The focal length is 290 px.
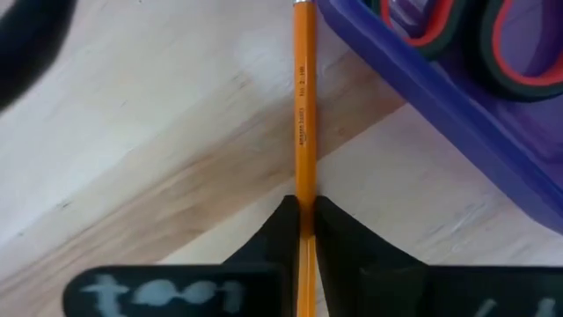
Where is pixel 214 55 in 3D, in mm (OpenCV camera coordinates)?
(-22, -33, 88)

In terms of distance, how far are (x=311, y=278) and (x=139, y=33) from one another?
3.89 inches

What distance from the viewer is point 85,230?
106 millimetres

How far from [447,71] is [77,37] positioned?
0.12m

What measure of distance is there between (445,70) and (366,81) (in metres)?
0.02

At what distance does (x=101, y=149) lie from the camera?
0.325 feet

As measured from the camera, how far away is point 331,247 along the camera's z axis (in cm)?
7.7

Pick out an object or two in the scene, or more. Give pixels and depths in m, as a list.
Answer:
- pencil [303, 114]: 0.088 m

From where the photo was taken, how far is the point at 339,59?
0.09 metres

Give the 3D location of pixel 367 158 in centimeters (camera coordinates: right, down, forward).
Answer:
(2.6, -0.1, 8.9)

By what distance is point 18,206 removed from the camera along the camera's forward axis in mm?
108

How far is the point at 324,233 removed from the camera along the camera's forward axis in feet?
0.27

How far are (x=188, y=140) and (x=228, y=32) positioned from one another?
37mm

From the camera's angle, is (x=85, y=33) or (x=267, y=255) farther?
(x=85, y=33)

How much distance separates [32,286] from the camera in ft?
0.38

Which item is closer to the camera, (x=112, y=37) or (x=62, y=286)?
(x=112, y=37)

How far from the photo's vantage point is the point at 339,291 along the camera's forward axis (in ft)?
0.23

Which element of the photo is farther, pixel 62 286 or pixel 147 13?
pixel 62 286
